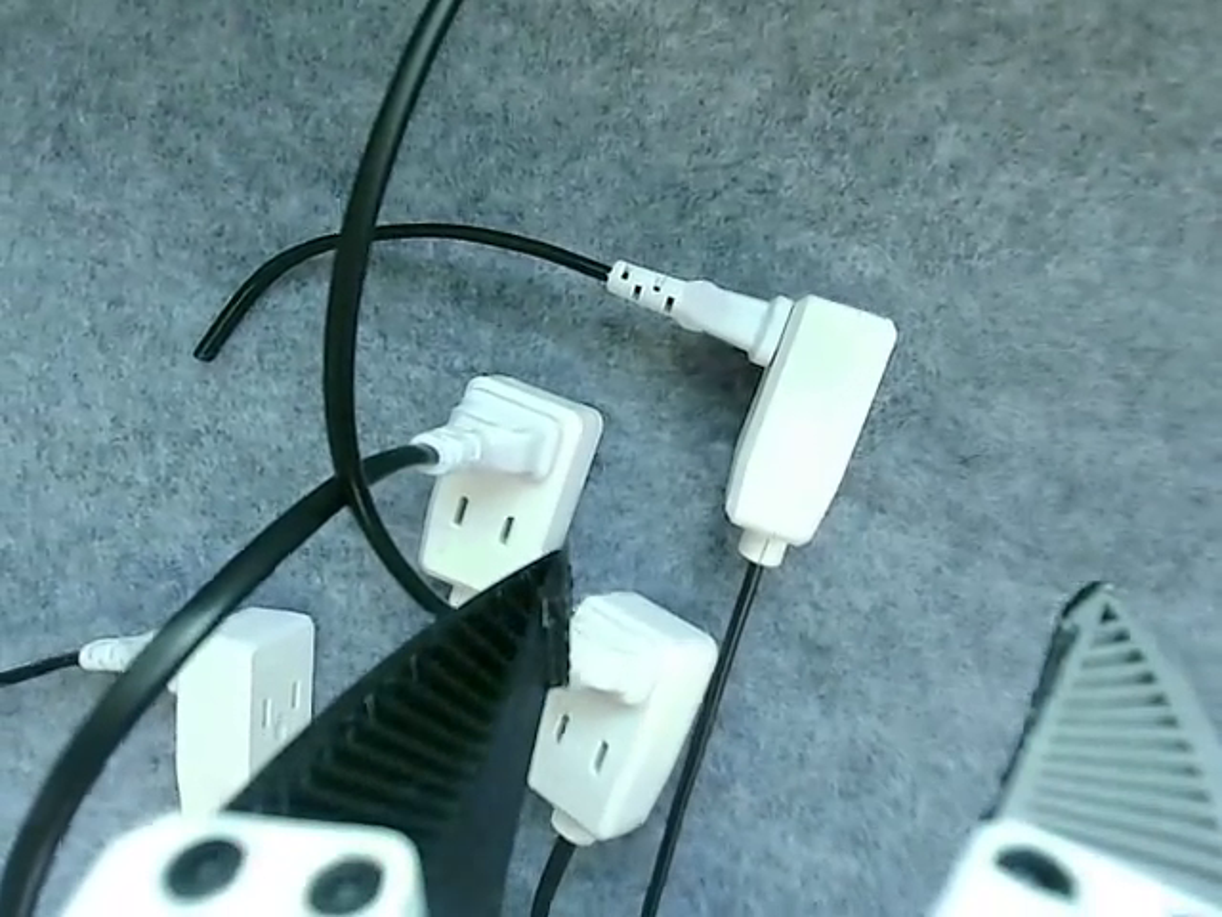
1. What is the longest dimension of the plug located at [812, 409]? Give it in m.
0.054 m end to end.
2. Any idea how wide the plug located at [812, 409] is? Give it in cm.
2.1 cm wide.
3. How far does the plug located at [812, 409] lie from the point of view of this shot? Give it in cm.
About 16.6 cm from the camera.
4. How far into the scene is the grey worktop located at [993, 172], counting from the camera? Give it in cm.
Depth: 18.2 cm.
